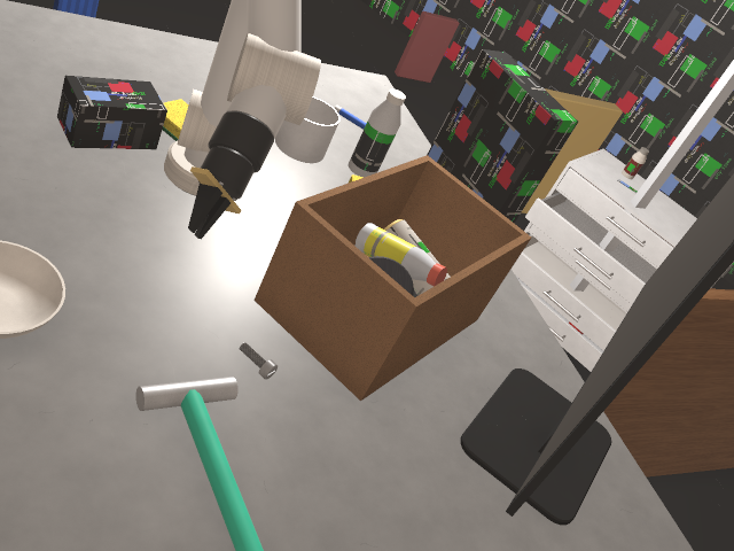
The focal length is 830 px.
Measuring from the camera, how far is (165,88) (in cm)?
141.8

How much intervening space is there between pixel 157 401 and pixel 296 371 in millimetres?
200

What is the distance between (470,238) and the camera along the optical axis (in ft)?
4.002

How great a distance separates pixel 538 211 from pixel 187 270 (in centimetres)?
185.1

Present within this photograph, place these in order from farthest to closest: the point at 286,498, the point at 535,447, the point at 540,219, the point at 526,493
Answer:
the point at 540,219
the point at 535,447
the point at 286,498
the point at 526,493

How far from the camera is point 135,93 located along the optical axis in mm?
1232

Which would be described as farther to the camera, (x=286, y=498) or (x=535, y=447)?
(x=535, y=447)

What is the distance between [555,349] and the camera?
1.295 metres

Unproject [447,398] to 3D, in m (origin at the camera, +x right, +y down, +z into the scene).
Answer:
(0.108, 0.165, 1.112)

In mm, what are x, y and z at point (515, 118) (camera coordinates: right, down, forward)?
(227, -239, 1267)

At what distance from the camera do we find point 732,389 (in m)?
2.271

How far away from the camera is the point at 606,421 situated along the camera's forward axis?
1.209 meters

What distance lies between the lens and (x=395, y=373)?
1.088 metres

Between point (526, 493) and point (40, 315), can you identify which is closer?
point (526, 493)

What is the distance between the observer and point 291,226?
1.025 m

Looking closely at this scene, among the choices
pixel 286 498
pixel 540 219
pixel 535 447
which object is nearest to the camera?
pixel 286 498

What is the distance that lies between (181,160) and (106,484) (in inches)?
21.58

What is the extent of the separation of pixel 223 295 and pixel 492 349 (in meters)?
0.410

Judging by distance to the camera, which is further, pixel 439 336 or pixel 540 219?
pixel 540 219

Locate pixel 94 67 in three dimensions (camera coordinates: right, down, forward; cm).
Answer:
(-45.3, -34.6, 138.1)

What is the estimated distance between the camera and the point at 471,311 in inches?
47.16

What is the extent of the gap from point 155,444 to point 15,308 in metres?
0.231

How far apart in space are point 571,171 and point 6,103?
77.99 inches
